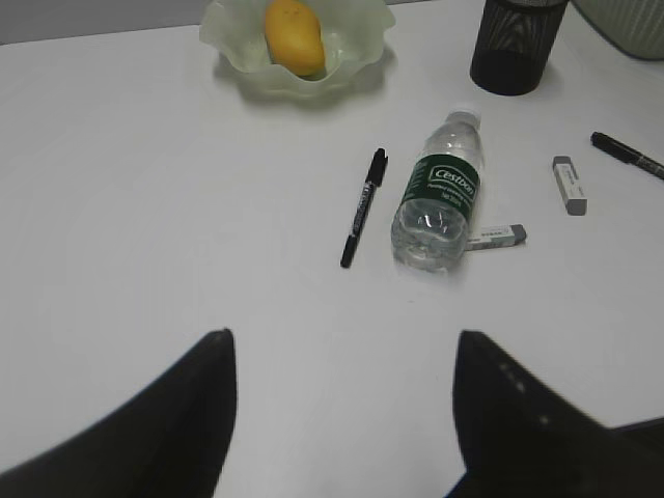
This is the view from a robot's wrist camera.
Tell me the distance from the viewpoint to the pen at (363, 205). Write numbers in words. Forty-five centimetres
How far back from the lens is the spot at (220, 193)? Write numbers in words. Forty-seven centimetres
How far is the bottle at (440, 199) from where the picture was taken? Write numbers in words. Thirty-nine centimetres
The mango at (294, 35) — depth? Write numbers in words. Fifty-five centimetres
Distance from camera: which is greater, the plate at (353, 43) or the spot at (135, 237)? The plate at (353, 43)
